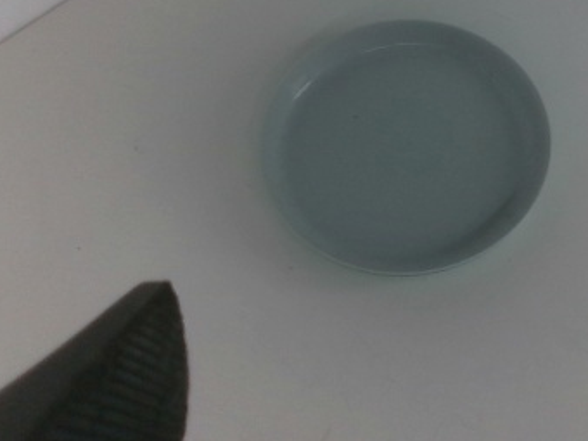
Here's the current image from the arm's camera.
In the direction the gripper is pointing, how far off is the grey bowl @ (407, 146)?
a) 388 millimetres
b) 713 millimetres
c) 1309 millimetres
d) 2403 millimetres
a) 388 millimetres
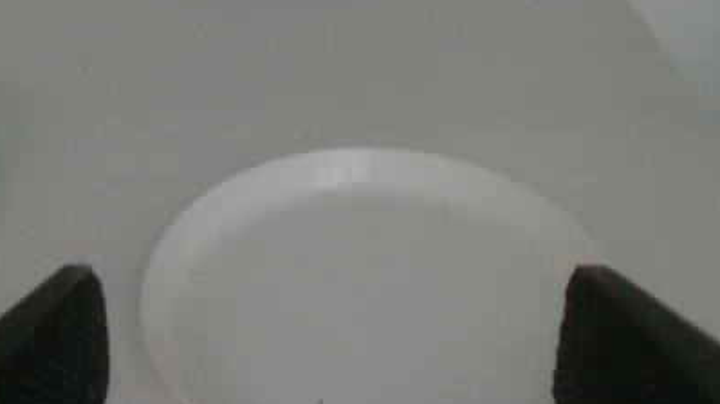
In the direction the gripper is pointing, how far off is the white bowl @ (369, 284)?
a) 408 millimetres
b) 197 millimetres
b) 197 millimetres
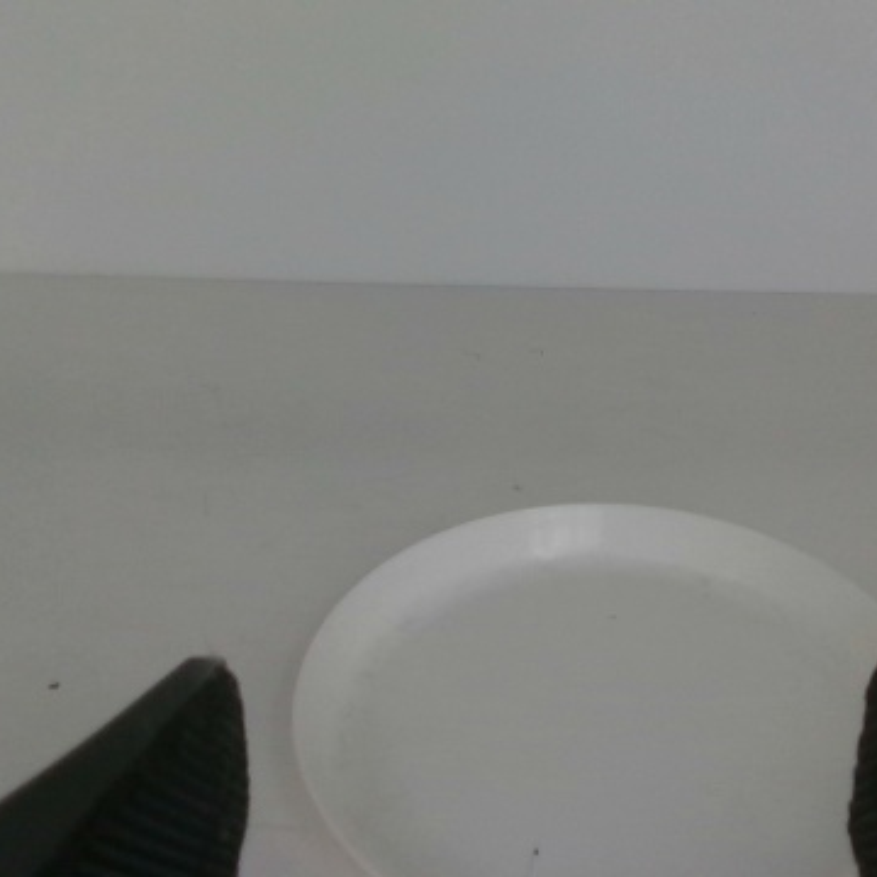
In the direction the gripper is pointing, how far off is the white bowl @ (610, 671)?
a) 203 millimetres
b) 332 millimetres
a) 203 millimetres
